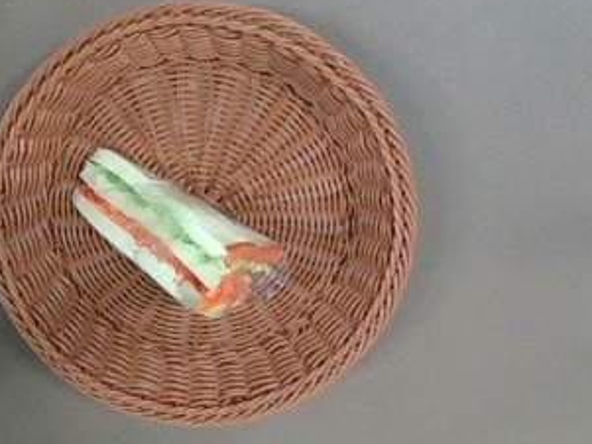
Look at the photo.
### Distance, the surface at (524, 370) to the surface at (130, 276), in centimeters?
31.5 centimeters.

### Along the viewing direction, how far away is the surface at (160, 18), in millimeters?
473 millimeters.

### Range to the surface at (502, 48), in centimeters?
55.2 centimeters.

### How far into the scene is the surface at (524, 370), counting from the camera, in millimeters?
613 millimeters.

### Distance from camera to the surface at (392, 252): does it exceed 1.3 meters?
No.

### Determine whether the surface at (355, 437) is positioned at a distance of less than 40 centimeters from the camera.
No.

